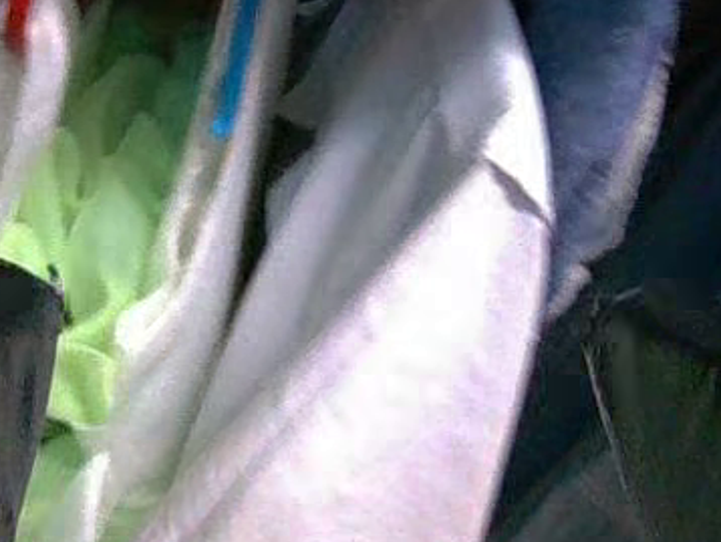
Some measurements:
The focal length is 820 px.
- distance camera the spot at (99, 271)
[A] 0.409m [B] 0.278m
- [B] 0.278m
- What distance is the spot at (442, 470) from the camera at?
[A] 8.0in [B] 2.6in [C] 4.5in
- [A] 8.0in
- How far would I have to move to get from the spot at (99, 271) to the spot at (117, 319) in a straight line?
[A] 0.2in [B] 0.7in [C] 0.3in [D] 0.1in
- [B] 0.7in
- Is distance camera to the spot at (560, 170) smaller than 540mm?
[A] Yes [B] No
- [A] Yes
